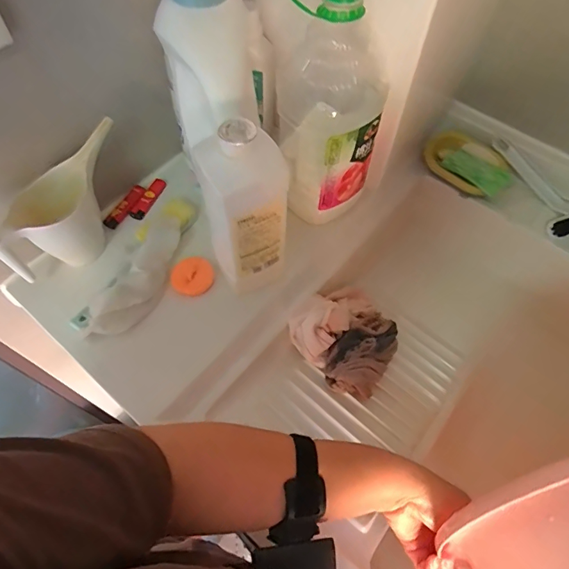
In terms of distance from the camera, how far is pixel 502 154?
0.673 metres

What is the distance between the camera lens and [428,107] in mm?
677

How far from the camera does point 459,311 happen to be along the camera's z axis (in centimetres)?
64.6

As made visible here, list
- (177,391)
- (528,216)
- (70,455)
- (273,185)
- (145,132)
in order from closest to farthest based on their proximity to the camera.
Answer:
(70,455)
(273,185)
(177,391)
(145,132)
(528,216)

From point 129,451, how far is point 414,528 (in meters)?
0.290

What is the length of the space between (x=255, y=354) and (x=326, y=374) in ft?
0.313

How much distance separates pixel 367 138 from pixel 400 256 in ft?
0.760

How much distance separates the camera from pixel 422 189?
2.234 ft

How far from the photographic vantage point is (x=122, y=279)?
534 millimetres

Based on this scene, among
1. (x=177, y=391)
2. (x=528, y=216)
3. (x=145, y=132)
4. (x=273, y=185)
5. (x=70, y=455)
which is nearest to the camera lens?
(x=70, y=455)

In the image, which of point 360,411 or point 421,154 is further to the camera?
point 421,154

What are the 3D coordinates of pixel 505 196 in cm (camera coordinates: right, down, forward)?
(34.9, -13.9, 66.6)

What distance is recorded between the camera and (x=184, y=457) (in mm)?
334

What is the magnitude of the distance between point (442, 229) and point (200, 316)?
0.405 m

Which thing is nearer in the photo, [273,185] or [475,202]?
[273,185]

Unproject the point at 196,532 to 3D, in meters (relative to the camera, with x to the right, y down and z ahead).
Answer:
(-0.072, 0.202, 0.345)

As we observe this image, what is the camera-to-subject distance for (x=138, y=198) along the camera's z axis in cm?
61.9

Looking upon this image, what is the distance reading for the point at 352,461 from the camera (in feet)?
1.279

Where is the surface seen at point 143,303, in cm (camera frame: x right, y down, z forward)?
(-17.8, 2.4, 53.4)

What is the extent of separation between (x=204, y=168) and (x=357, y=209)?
0.921 ft

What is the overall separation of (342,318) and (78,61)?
1.421ft

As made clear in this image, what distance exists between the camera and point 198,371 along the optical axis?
0.517m
